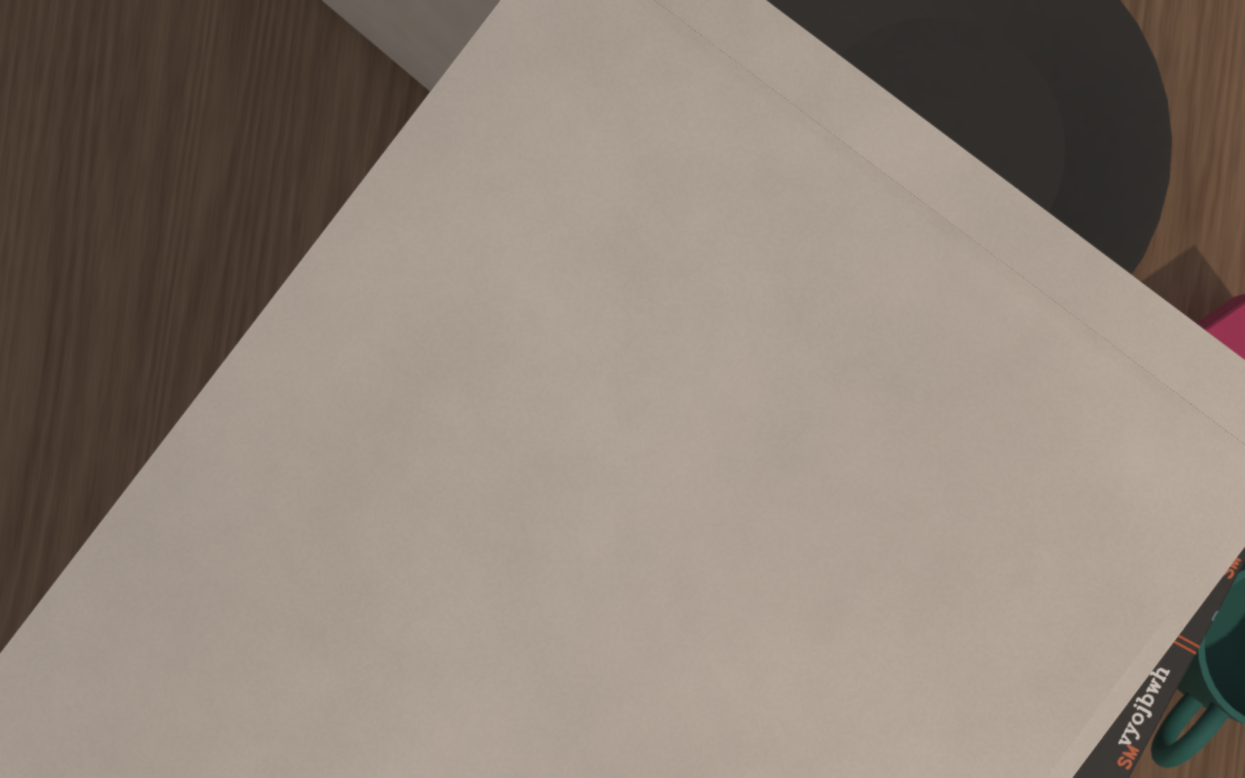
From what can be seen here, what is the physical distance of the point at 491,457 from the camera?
414 millimetres

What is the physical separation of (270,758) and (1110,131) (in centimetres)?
72.0

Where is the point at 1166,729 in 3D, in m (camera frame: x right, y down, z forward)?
(0.258, 0.162, 1.008)

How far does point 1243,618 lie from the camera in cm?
103.2

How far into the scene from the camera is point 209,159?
1044 mm

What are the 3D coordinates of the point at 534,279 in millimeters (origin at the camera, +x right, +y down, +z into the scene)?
(-17, -21, 415)

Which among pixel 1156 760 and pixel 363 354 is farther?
pixel 1156 760

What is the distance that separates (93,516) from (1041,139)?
1.635 feet

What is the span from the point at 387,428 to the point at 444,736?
2.39 inches

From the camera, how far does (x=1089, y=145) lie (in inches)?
40.80

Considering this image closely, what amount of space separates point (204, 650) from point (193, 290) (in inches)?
25.58

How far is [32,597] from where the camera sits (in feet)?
3.400

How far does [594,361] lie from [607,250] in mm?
22

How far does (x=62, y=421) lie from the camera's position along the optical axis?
1039 mm

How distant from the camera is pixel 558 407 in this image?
0.414 metres

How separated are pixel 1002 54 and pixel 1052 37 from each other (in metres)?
0.026

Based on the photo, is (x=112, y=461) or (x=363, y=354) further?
(x=112, y=461)

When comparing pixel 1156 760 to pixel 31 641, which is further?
pixel 1156 760

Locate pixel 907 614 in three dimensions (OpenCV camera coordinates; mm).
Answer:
(55, 44, 413)

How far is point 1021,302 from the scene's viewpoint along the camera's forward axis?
415 millimetres

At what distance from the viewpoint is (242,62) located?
3.430 ft
